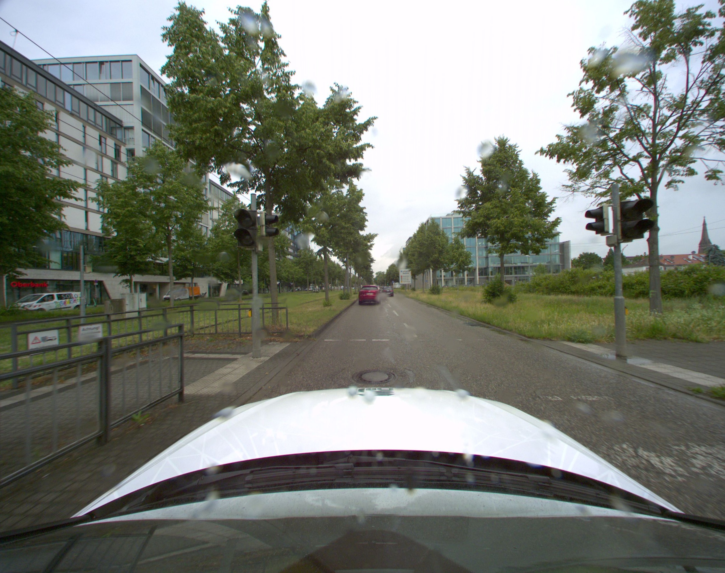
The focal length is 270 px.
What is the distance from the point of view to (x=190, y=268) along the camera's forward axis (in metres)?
36.9

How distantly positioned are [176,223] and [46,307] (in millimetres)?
17071

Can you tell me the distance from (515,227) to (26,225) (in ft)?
74.3

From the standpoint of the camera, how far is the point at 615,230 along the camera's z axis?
5.51 metres

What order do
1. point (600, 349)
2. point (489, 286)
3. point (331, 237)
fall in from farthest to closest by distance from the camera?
point (489, 286)
point (331, 237)
point (600, 349)

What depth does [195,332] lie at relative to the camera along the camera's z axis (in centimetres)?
914

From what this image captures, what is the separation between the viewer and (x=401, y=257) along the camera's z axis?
193 feet

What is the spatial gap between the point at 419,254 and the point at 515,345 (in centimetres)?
3334

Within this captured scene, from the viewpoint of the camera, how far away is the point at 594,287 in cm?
2236

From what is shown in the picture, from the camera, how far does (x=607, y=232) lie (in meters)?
5.66

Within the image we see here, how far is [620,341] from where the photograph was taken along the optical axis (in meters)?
6.78

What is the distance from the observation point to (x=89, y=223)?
37.7m

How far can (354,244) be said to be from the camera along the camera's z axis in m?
26.9

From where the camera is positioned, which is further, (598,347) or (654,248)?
(654,248)

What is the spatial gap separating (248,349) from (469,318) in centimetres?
939

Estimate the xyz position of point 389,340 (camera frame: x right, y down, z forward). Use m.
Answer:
(0.61, 1.52, 7.46)

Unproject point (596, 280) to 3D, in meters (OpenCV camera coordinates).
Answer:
(19.26, -0.36, 22.85)

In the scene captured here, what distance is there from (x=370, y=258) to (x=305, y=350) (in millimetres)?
51712

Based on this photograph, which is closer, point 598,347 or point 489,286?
point 598,347

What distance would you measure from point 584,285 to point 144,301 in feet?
108

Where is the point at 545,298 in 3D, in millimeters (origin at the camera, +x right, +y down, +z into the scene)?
(12812, 994, 19593)

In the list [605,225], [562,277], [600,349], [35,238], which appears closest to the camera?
[605,225]

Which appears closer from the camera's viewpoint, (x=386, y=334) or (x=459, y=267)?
(x=386, y=334)
